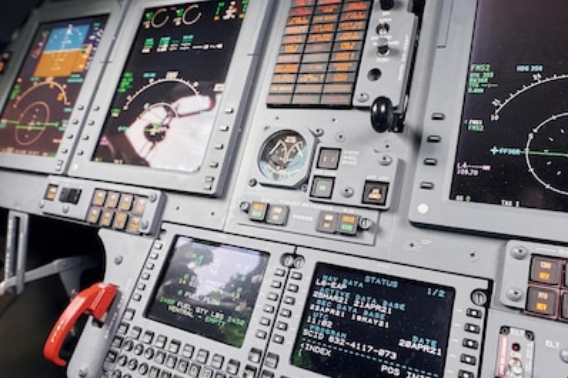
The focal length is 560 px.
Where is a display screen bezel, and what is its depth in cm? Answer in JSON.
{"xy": [558, 221], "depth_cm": 40.9}
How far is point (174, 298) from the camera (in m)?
0.500
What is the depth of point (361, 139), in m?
0.492
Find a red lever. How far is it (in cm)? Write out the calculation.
Position in the image: (73, 313)
Edge pixels: (43, 355), (107, 284)
Size in the image = sqrt((107 - 43)**2 + (355 - 284)**2) = 96 px
Actual size ~ 8.6 cm
Distance = focal length * actual size / size in the image = 560 * 8.6 / 96 = 50.2 cm
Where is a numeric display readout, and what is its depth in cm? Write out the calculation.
Position in the image: (377, 333)
Edge pixels: (304, 308), (445, 355)
Size in the image = sqrt((445 - 304)**2 + (355 - 308)**2) = 149 px
Actual size ~ 11.3 cm
Distance = focal length * actual size / size in the image = 560 * 11.3 / 149 = 42.5 cm
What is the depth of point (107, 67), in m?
0.667
